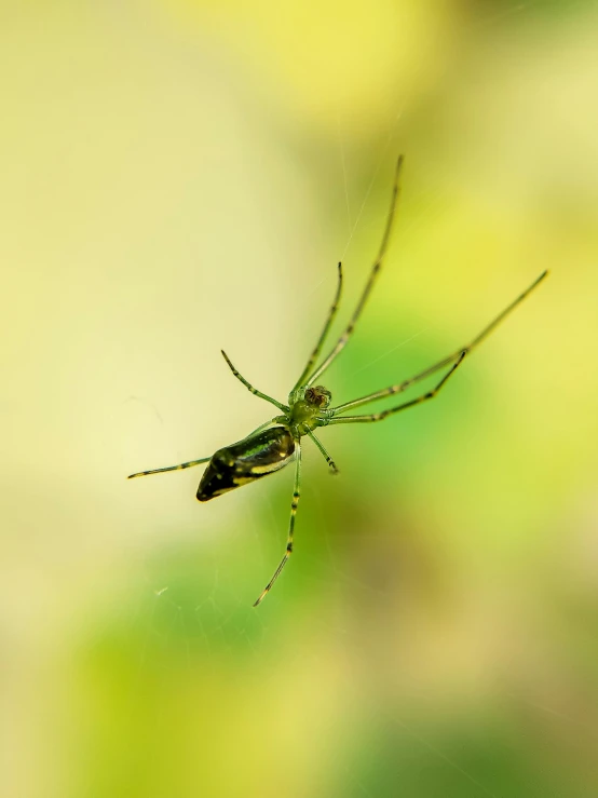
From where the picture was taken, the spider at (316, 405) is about 64 mm away.
